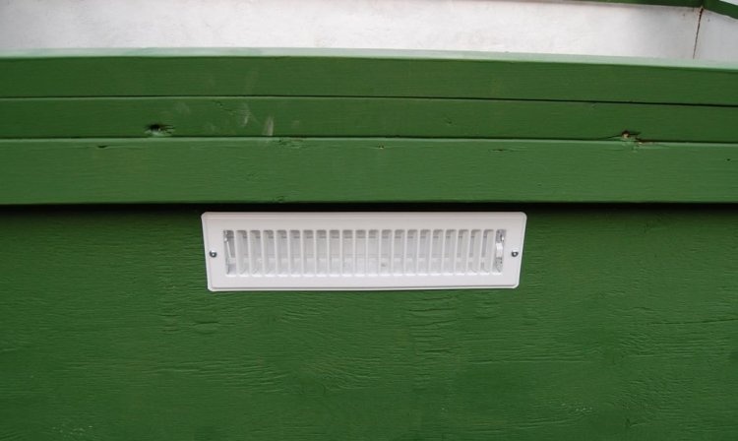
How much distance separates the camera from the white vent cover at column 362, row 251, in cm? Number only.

85.0

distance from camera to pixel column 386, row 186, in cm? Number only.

79.9

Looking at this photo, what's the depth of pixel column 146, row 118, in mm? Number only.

772

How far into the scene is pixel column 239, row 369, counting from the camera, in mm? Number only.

884

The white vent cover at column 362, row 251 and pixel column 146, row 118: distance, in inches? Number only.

10.4

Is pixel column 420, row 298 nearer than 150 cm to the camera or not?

Yes.

